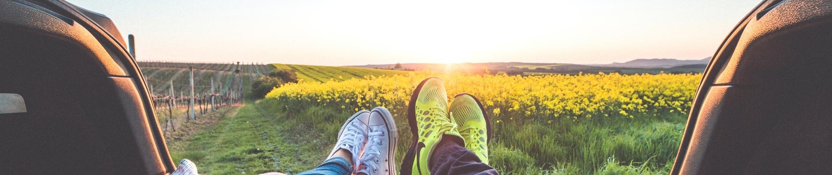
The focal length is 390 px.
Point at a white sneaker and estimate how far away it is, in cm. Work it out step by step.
Pixel: (353, 135)
Opposite edges: (328, 158), (365, 110)
Size in the image = √((365 − 328)² + (158 − 110)²) = 61 px
Actual size ≈ 17.5 cm
Depth = focal length × actual size ÷ size in the image = 390 × 17.5 ÷ 61 = 111.9 cm
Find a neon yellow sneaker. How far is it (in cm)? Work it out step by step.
Pixel: (472, 123)
Opposite edges: (459, 93), (488, 163)
Size in the image = √((488 − 459)² + (163 − 93)²) = 76 px
Actual size ≈ 23.8 cm
Depth = focal length × actual size ÷ size in the image = 390 × 23.8 ÷ 76 = 122.1 cm
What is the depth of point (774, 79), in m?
0.638
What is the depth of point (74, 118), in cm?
74.9
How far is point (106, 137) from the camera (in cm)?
76.2
